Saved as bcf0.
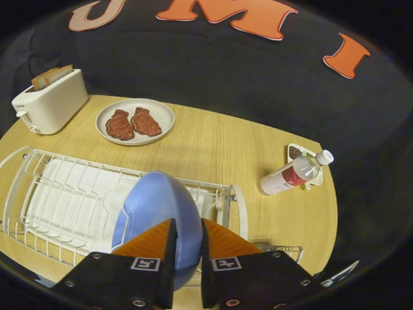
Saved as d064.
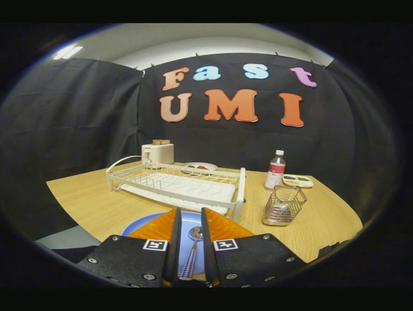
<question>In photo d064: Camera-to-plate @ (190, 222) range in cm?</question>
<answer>around 20.5 centimetres</answer>
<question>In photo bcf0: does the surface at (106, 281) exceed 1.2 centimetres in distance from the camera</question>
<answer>yep</answer>
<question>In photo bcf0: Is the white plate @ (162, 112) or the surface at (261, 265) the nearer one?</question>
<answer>the surface at (261, 265)</answer>
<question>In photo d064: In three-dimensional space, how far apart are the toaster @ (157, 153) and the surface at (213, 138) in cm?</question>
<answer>around 40.5 centimetres</answer>
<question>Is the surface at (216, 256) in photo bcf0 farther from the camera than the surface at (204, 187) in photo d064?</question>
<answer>nope</answer>
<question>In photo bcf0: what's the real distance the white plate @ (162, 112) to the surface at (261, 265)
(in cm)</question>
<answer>around 40.2 centimetres</answer>
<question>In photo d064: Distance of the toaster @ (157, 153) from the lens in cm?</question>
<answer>around 56.9 centimetres</answer>
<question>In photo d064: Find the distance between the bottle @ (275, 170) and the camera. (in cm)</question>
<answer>around 38.5 centimetres</answer>
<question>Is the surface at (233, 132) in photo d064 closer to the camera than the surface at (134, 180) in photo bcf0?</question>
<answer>nope</answer>
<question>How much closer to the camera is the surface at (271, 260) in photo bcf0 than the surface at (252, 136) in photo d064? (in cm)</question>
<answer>66.2 centimetres</answer>
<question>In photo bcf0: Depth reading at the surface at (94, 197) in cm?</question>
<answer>around 20.1 centimetres</answer>
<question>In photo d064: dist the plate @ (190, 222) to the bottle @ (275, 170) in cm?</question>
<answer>around 36.9 centimetres</answer>
